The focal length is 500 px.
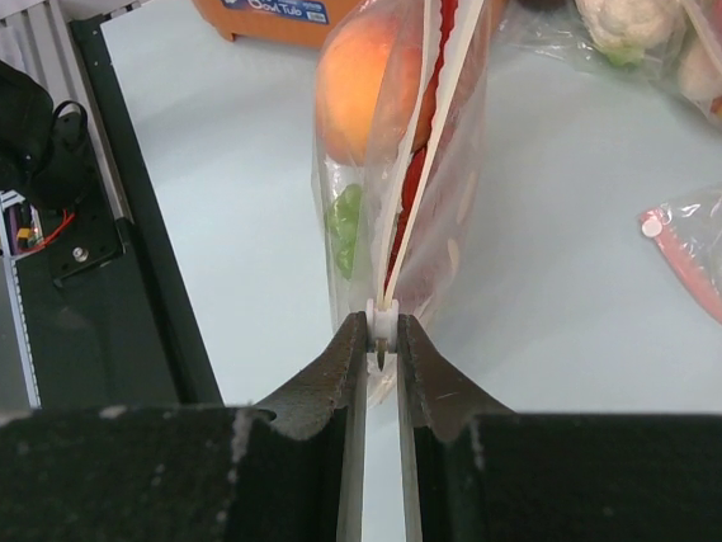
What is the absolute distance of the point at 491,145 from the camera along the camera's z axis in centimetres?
48.1

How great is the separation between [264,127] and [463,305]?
28.7cm

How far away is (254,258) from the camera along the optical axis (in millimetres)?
482

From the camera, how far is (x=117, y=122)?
57.8 centimetres

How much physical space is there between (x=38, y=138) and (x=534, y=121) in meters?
0.45

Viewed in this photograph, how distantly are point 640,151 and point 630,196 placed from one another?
50 mm

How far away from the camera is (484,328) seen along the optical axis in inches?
16.44

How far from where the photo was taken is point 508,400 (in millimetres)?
394

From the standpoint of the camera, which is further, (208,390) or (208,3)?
(208,3)

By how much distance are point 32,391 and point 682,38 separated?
0.67 meters

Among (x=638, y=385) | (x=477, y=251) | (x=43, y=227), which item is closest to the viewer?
(x=638, y=385)

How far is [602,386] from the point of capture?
15.14 inches

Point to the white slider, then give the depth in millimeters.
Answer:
(383, 317), 147 millimeters

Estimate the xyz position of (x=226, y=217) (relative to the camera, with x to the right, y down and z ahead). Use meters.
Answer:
(-0.134, -0.053, 0.503)

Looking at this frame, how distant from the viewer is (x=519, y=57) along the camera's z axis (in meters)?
0.52

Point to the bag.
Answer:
[428, 225]

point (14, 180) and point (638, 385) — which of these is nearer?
point (638, 385)

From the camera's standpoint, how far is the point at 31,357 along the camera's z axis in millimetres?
476

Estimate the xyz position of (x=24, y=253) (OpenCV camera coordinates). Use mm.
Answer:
(-343, -18, 517)
